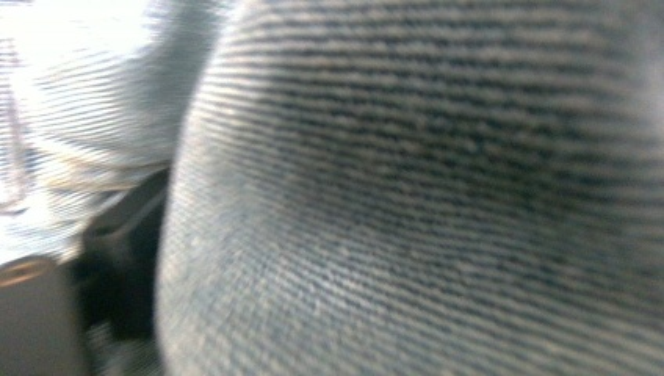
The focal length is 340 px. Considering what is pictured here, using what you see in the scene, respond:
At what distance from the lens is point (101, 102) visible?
99 mm

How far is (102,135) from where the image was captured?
100 millimetres

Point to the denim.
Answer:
(429, 195)
